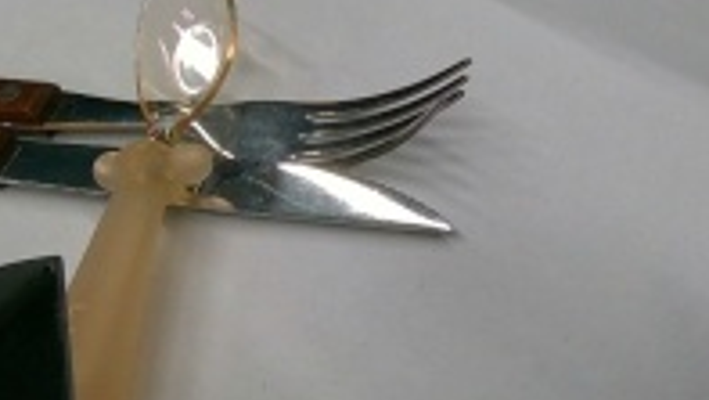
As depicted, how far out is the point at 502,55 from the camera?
0.195 metres

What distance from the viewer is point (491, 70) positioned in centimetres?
19.3

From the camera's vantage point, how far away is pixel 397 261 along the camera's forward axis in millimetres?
160

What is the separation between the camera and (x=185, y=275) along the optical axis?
164mm

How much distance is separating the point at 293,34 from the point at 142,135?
51 millimetres

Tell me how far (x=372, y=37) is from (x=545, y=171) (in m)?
0.062

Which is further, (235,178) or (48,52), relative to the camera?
(48,52)

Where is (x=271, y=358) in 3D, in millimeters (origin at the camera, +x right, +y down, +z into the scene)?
(-16, 30, 149)

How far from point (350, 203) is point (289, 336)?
0.032m

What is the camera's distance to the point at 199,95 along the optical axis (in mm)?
183

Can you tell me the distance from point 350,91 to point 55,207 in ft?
0.246

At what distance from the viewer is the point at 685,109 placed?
17.6 cm

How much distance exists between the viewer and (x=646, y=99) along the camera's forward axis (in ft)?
0.589

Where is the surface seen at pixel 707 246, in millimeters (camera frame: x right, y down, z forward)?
(69, 9, 153)

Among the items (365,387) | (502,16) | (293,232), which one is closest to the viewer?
(365,387)

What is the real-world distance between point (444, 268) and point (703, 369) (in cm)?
5.1

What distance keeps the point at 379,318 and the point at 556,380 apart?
0.114 feet

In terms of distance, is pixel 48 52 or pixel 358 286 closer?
pixel 358 286

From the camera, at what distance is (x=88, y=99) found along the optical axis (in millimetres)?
196

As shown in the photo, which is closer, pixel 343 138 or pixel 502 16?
pixel 343 138

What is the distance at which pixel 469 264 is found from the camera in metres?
0.157

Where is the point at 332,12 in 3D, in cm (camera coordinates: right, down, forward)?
(-0.6, -5.1, 21.5)

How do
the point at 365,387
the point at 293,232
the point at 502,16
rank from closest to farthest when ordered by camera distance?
the point at 365,387 < the point at 293,232 < the point at 502,16
